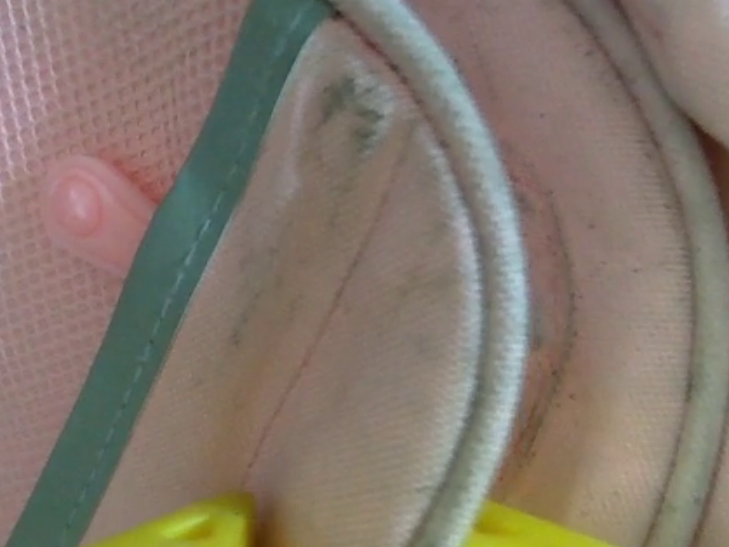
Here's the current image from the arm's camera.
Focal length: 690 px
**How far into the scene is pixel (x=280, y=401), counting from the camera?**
Roughly 8.4 cm from the viewpoint.

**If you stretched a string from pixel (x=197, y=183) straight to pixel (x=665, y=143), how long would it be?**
About 5.9 cm apart.

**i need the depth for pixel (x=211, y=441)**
9.1 cm.

